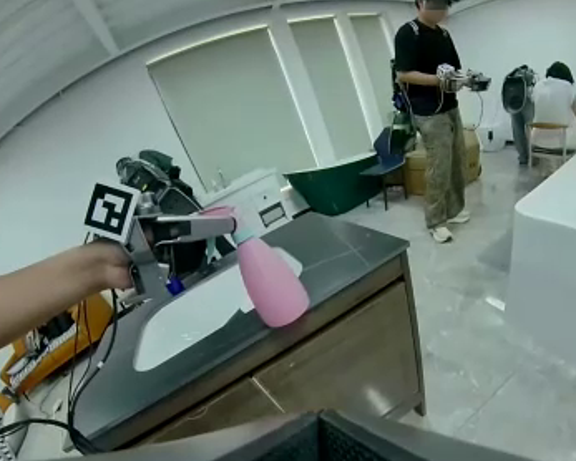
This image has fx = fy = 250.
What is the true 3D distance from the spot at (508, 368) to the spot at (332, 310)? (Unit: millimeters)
1011
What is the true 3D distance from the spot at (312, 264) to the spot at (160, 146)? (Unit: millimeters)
3251
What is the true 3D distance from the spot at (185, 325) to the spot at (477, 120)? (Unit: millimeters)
5973
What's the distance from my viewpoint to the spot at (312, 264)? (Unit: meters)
0.575
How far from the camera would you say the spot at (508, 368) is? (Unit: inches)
29.0
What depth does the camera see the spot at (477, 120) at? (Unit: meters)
4.215
